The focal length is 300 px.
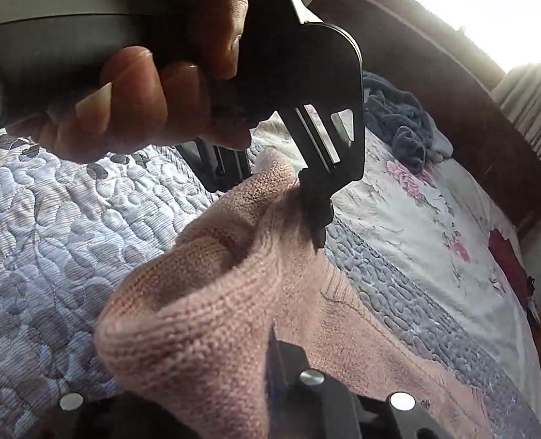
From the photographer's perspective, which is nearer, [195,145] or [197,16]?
[197,16]

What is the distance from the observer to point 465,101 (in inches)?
48.74

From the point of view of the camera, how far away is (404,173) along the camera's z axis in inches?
30.43

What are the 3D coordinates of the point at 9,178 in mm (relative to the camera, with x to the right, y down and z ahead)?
(-202, -40, 165)

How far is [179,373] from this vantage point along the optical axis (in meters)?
0.058

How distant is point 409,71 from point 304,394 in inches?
65.56

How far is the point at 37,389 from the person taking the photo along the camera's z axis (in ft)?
0.317

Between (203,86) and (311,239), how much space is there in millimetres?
121

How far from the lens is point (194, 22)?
0.239 feet

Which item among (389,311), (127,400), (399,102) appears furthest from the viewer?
(399,102)

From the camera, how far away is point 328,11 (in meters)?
1.347

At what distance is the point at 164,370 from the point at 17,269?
15.3cm

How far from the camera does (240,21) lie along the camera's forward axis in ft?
0.263

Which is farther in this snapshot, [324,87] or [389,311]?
[389,311]

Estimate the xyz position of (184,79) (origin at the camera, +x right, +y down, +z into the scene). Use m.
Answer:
(-0.022, -0.039, 0.073)

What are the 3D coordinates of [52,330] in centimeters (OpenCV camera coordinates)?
(-12.2, 6.0, 12.4)

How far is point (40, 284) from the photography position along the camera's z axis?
13.7 centimetres

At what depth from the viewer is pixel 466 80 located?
1.210m

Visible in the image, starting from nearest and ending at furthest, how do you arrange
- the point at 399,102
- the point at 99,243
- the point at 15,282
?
1. the point at 15,282
2. the point at 99,243
3. the point at 399,102

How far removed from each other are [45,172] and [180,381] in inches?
8.88

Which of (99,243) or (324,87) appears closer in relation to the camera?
(324,87)

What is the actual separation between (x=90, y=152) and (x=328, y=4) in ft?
5.902

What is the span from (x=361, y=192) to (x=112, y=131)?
1.732 feet
